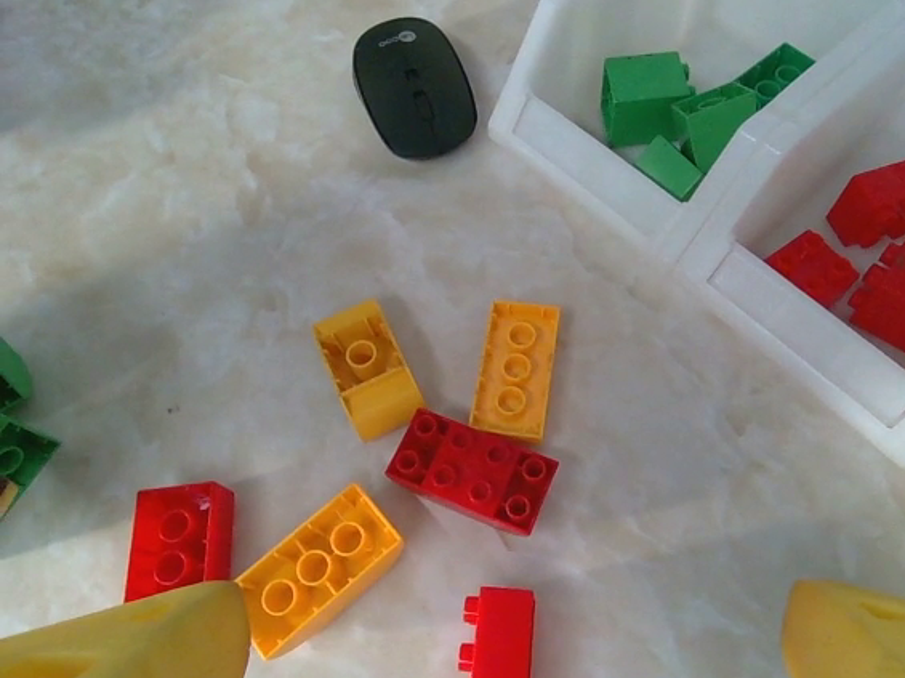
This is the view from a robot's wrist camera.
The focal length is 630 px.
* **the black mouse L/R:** Left.
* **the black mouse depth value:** 13.1 inches.
